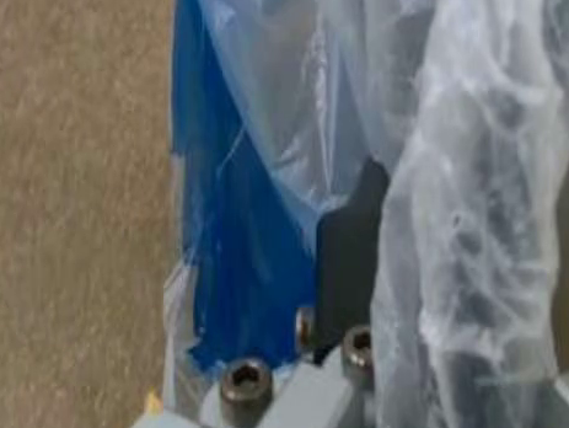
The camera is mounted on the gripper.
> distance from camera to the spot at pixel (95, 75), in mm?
around 448 mm
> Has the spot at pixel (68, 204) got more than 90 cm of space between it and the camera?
no
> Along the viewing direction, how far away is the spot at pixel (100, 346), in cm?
around 41.8 cm
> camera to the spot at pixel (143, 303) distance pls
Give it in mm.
around 425 mm
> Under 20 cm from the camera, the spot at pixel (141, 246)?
no
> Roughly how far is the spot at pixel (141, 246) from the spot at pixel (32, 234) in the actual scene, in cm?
around 7.2 cm
